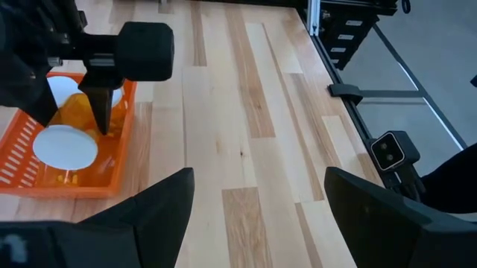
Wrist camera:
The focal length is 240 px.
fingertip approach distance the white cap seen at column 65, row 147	88 mm
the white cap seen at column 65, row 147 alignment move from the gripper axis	157 mm left, then 22 mm down
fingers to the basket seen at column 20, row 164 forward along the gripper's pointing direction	122 mm
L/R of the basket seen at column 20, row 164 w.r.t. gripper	left
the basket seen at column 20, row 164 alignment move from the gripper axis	235 mm left, then 56 mm down
